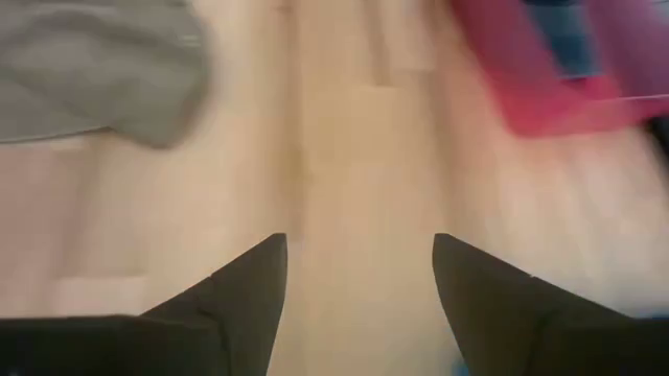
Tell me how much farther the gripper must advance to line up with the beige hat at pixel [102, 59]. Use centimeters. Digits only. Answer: 11.6
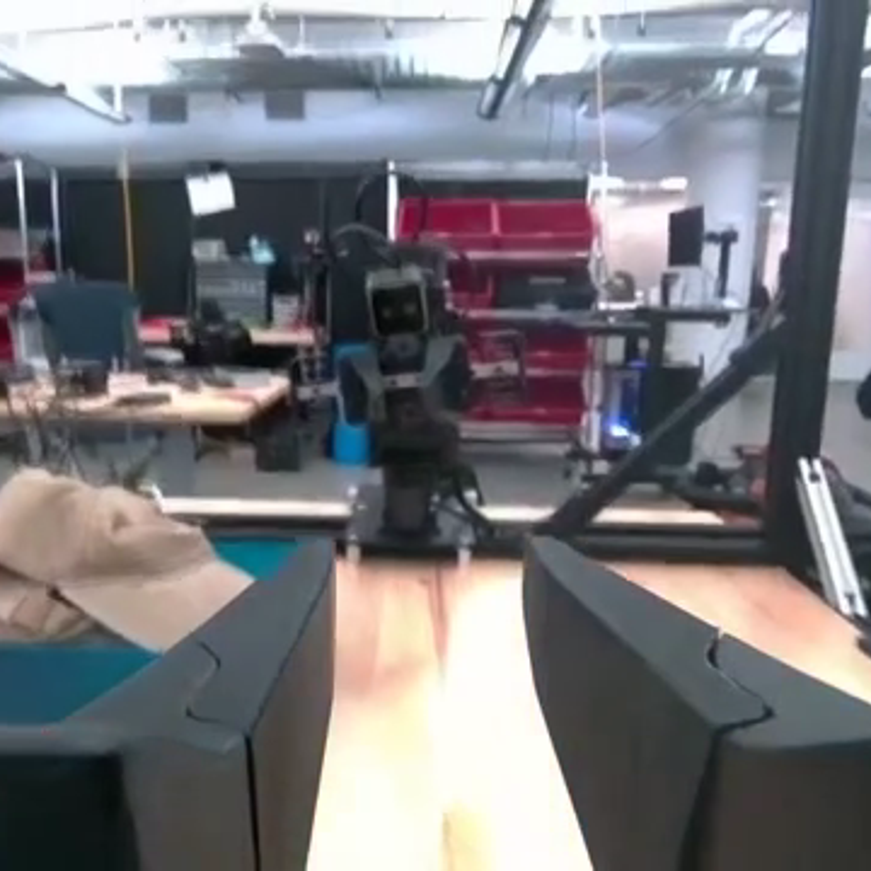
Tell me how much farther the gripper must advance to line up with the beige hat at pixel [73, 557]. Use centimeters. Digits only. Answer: 31.5
